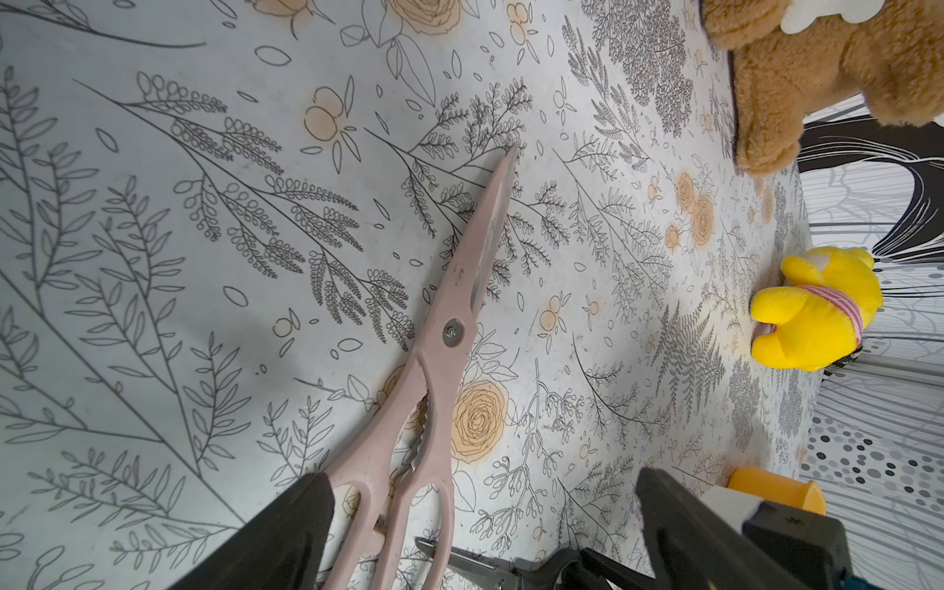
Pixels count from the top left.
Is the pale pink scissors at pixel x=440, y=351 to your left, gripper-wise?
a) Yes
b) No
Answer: a)
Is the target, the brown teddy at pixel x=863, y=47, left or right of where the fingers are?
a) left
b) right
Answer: b)
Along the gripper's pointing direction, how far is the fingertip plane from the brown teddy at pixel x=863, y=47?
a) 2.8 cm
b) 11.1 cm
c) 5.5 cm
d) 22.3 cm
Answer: d)
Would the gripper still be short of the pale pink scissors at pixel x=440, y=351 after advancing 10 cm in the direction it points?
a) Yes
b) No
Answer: b)
